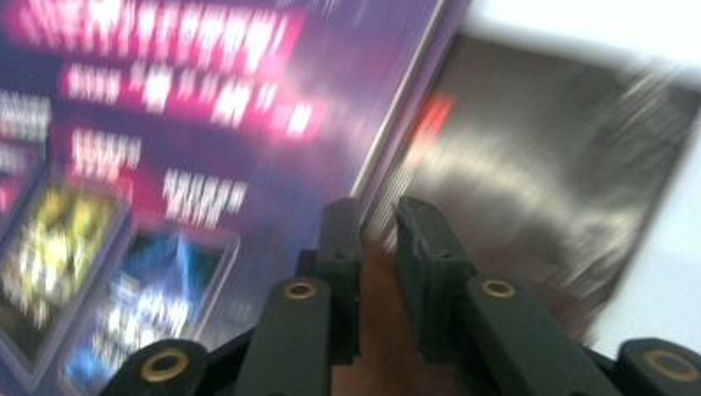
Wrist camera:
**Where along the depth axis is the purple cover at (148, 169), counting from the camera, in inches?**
~4.7 inches

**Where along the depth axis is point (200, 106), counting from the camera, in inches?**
~4.7 inches

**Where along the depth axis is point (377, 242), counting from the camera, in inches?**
~3.9 inches

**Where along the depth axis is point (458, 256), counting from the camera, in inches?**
~2.9 inches

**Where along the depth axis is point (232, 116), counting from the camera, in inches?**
~4.5 inches

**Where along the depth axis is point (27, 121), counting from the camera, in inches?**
~5.8 inches

